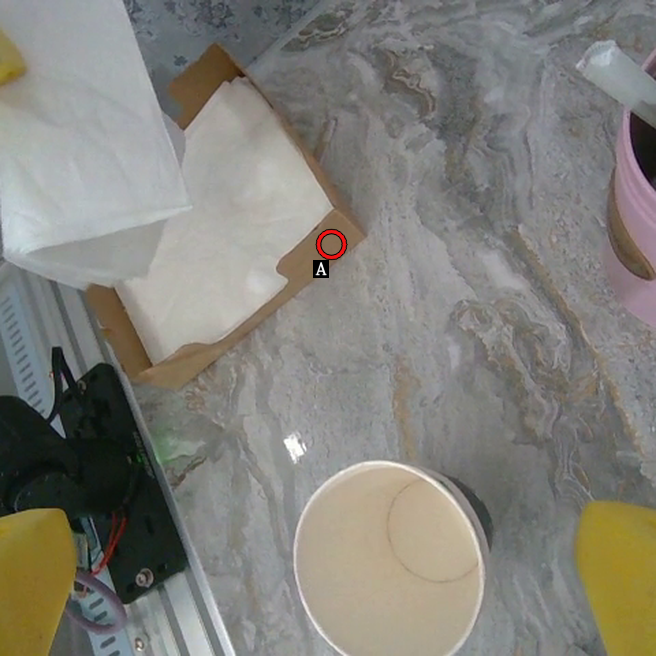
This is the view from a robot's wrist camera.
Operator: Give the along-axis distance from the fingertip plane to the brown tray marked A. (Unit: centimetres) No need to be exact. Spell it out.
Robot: thirty-one centimetres
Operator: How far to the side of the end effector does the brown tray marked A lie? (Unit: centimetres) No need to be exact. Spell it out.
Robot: one centimetre right
